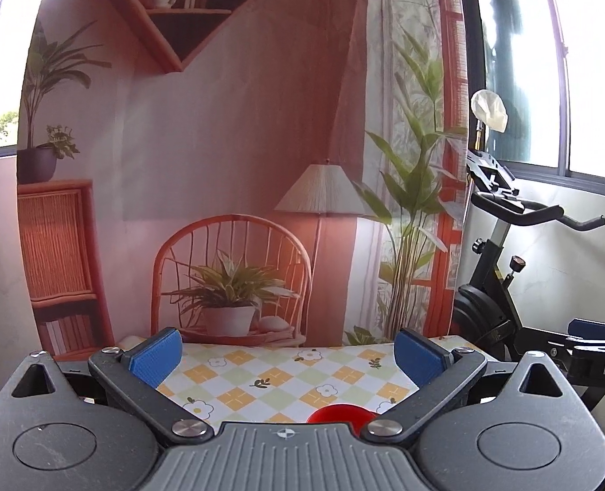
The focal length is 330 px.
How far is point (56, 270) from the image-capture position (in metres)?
0.639

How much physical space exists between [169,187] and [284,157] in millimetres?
274

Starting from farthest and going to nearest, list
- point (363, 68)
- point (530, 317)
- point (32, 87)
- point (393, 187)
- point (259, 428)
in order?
point (530, 317) → point (393, 187) → point (363, 68) → point (32, 87) → point (259, 428)

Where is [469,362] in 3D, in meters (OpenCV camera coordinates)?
(0.051, 0.035, 0.086)

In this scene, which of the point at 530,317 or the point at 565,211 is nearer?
the point at 565,211

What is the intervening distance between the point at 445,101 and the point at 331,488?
1050 millimetres

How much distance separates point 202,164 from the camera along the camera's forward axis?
0.705m

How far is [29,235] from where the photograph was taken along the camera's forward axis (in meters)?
0.586

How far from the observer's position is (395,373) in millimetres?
700

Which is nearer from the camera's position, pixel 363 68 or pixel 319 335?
pixel 363 68

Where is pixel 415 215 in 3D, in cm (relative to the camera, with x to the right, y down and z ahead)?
(32.7, -8.7, 92.4)

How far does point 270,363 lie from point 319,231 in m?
0.349

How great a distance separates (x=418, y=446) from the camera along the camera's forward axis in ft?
0.175

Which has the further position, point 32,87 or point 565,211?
point 565,211

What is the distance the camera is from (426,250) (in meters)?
0.959

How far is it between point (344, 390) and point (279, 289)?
12.99 inches

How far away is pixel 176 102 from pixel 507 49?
5.313 feet

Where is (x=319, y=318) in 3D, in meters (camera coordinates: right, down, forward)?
(0.050, 0.208, 0.927)

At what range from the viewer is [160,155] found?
0.666m

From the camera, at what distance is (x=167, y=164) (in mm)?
676

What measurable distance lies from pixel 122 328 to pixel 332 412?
0.591m

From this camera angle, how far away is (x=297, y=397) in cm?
60.9

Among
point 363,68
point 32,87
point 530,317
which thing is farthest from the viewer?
point 530,317
